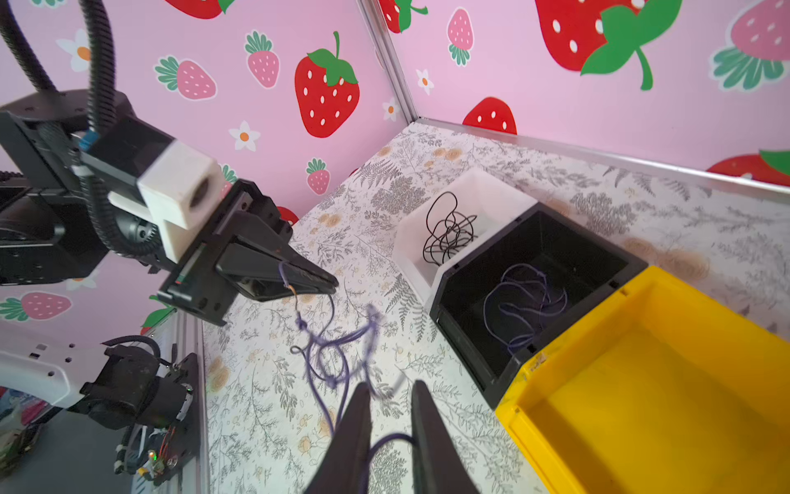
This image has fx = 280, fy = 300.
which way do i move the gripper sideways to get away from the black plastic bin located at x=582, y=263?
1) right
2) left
2
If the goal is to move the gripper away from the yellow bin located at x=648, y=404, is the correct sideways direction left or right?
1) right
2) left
2
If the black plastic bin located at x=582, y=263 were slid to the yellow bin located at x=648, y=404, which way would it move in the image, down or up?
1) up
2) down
2
